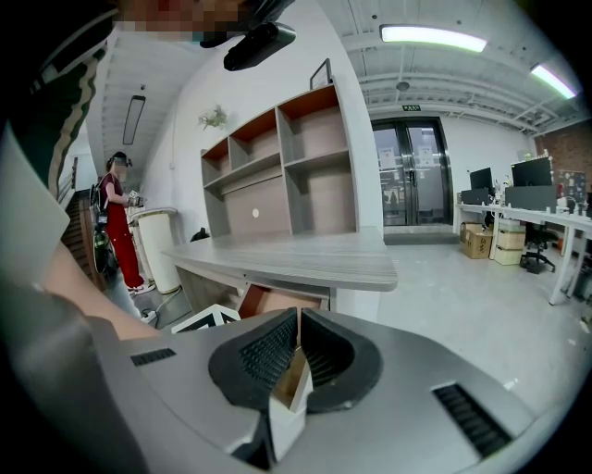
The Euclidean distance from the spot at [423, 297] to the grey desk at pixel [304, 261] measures 1.77 m.
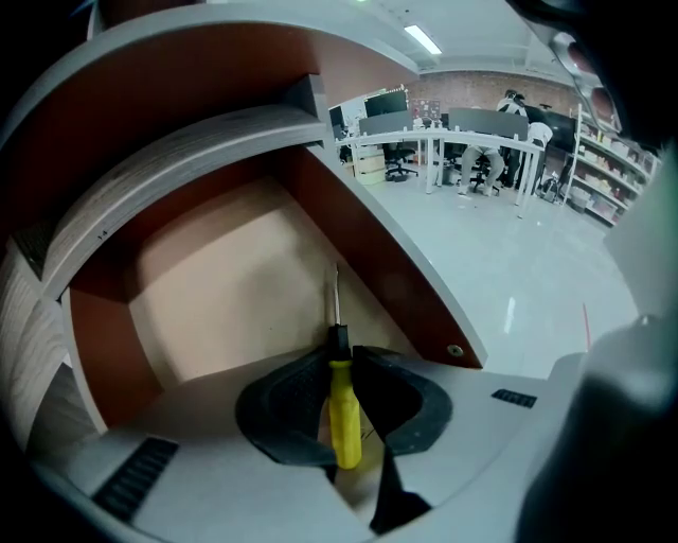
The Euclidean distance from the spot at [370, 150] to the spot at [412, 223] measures 1.75 m.
